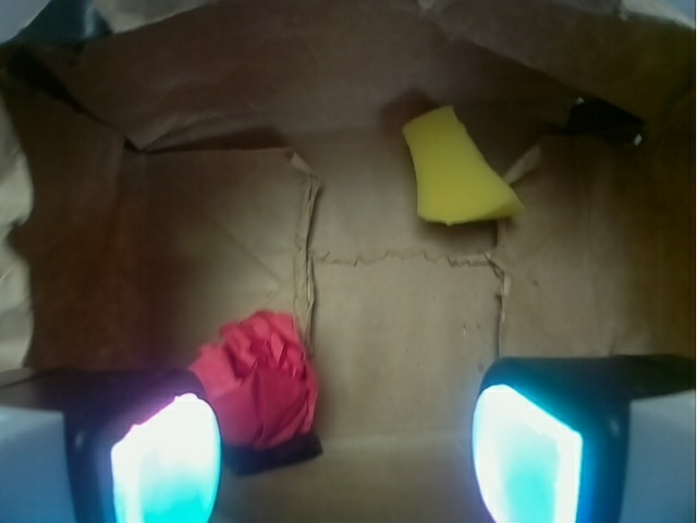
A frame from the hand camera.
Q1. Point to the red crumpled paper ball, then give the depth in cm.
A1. (263,376), 14 centimeters

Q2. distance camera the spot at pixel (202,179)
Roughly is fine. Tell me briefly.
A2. I'd say 20 centimeters.

